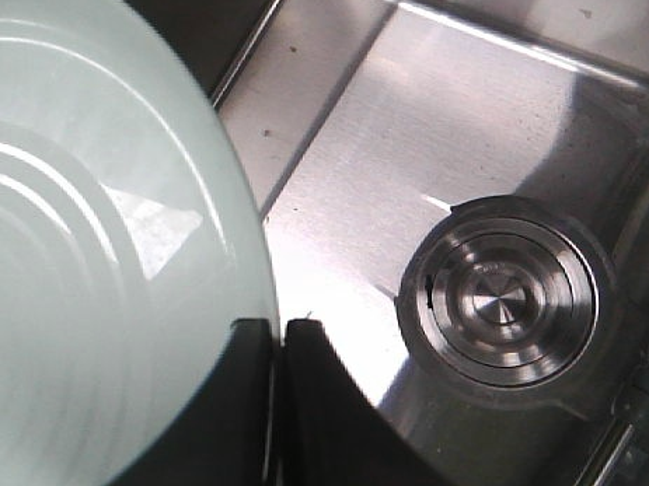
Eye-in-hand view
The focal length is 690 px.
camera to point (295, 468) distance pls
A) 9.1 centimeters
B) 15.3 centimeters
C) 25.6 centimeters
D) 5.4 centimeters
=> A
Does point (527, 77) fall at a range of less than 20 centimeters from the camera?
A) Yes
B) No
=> B
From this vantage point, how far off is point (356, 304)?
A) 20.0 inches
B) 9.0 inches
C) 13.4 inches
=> A
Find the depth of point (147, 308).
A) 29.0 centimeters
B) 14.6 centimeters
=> B
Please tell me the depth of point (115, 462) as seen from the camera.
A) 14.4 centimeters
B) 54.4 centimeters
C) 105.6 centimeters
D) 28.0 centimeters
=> A
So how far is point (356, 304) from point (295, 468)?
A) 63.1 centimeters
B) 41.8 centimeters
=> B
